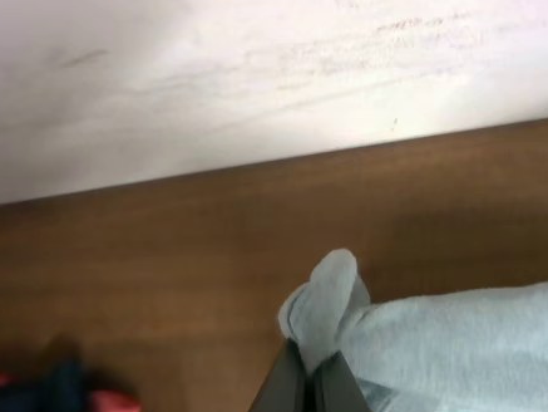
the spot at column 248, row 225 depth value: 375 mm
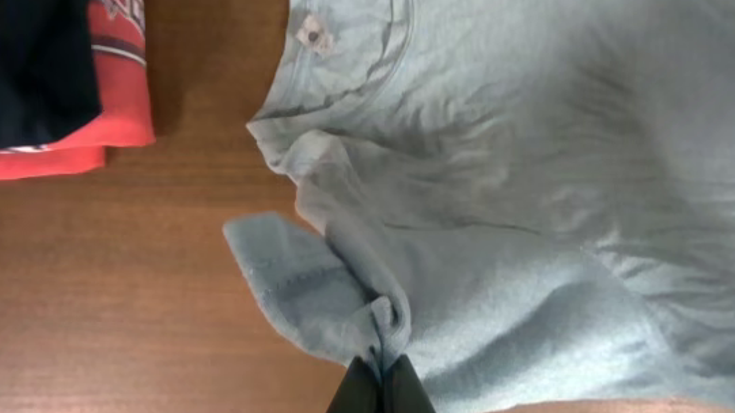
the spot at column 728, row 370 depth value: 277 mm
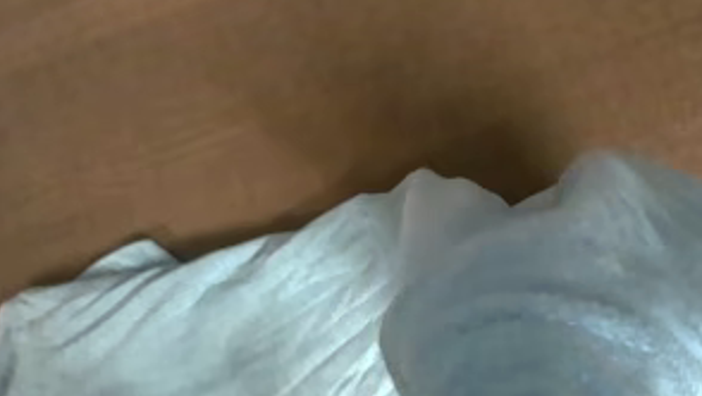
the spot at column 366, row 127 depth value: 492 mm
